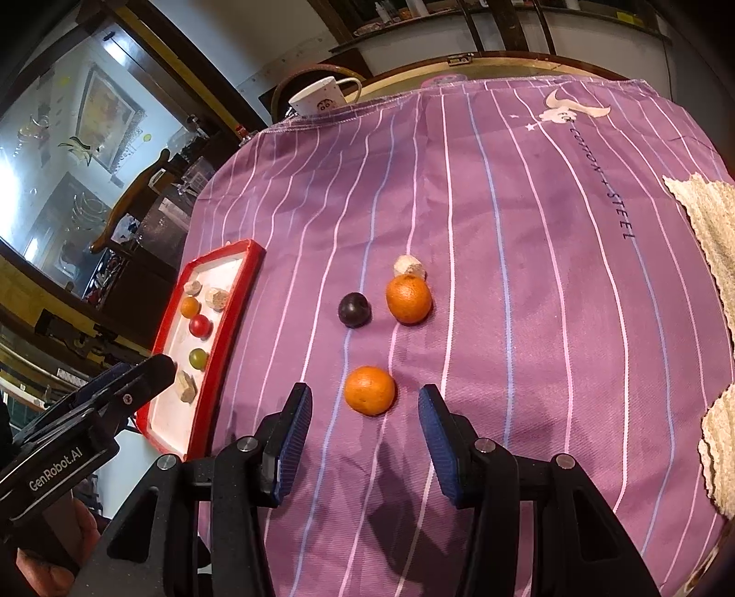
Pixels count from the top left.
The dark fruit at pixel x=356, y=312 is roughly 27 millimeters across.
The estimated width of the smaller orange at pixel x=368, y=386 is 35 millimeters.
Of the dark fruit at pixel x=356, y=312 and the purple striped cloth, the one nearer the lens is the purple striped cloth.
